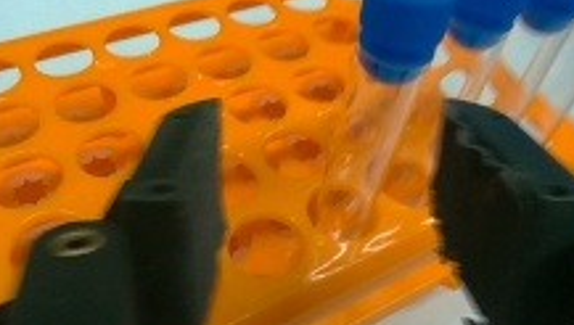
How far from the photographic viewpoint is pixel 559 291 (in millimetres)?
76

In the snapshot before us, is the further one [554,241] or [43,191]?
[43,191]

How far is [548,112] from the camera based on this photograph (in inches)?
6.52

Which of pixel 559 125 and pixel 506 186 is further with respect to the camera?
pixel 559 125

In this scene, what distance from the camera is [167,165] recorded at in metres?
0.083

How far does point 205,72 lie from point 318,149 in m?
0.046

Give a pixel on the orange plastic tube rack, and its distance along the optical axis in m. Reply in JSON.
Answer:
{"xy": [19, 167], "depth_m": 0.150}

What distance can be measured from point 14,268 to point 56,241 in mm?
71

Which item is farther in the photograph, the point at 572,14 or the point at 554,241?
the point at 572,14

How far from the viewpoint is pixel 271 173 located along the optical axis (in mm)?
154

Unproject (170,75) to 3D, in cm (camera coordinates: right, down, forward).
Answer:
(-3.7, -2.8, 18.0)

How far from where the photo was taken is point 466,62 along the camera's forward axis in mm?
121

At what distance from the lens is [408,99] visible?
0.110 m

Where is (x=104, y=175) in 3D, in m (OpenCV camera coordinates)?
(-0.048, 0.003, 0.151)

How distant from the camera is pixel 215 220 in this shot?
95mm

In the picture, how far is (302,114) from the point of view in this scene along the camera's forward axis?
17.1cm
